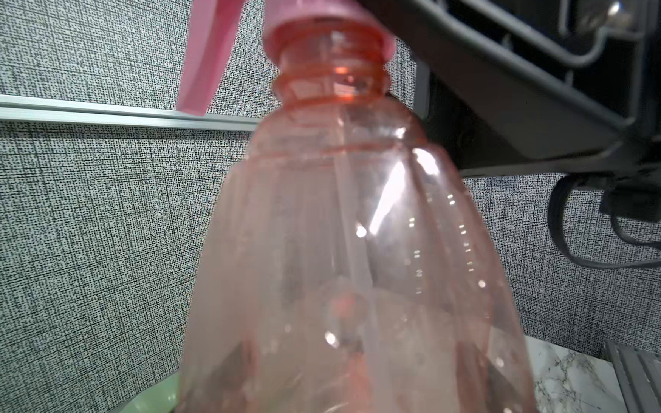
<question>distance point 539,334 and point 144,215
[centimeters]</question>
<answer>It's about 89.5 centimeters.</answer>
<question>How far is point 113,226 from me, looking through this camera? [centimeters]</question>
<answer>That's 46.0 centimeters.</answer>
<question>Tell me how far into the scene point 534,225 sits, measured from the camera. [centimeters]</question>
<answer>Approximately 54.5 centimeters.</answer>
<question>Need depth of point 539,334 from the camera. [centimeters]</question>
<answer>I'd say 57.2 centimeters.</answer>
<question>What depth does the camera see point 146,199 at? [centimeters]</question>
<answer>49.1 centimeters, roughly.</answer>
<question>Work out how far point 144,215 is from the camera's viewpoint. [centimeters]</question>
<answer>Point 144,215 sits about 49.1 centimeters away.</answer>
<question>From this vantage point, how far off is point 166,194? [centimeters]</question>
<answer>The depth is 51.6 centimeters.</answer>
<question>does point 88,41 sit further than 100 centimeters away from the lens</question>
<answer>No</answer>
